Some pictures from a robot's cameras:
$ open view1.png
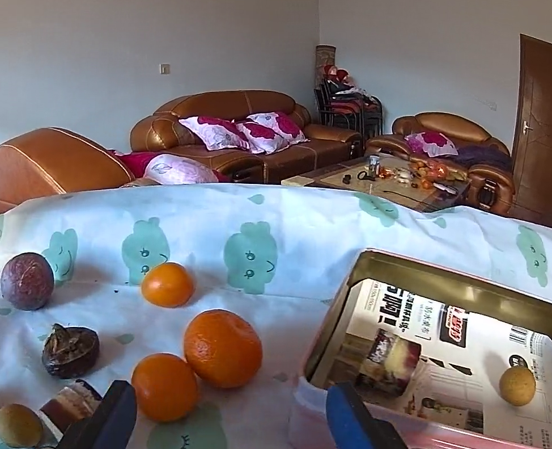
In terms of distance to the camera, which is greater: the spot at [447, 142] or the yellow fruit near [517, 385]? the spot at [447, 142]
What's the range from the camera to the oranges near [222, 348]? 0.17 m
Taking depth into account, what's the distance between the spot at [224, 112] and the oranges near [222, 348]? 2.89 m
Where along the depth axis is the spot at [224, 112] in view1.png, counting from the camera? 2.84 m
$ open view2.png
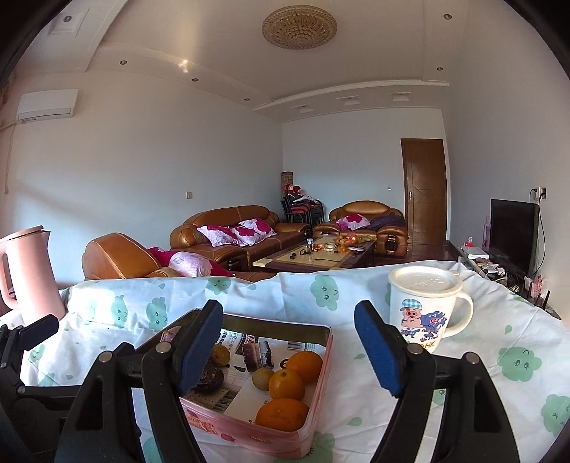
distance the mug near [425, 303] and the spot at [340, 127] 4.70 m
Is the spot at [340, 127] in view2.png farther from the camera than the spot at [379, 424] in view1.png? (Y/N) Y
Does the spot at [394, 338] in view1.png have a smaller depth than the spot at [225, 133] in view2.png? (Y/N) Y
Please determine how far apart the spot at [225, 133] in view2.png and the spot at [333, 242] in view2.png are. 2.58 m
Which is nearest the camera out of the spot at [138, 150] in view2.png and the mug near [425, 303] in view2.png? the mug near [425, 303] in view2.png
